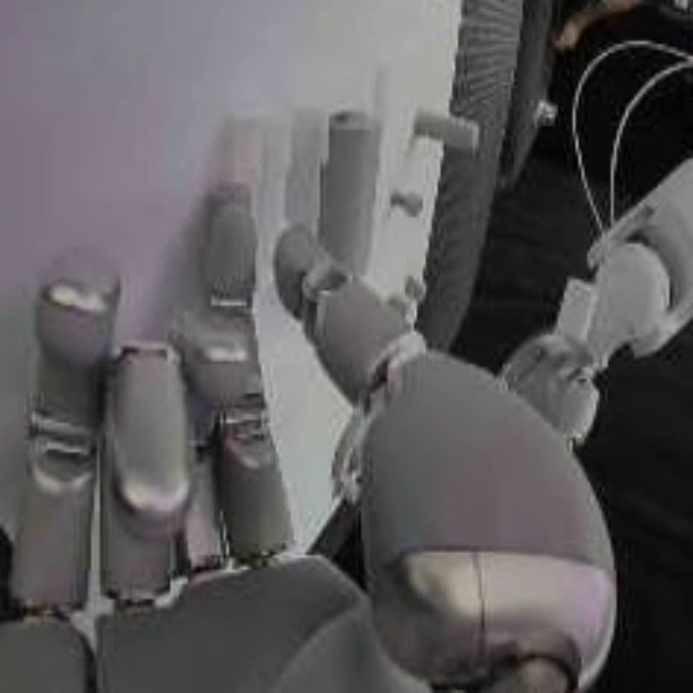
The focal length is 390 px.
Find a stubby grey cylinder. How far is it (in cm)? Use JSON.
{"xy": [350, 171], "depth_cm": 15.6}
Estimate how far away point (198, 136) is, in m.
0.123
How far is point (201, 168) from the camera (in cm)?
12.9
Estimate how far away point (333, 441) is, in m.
0.319
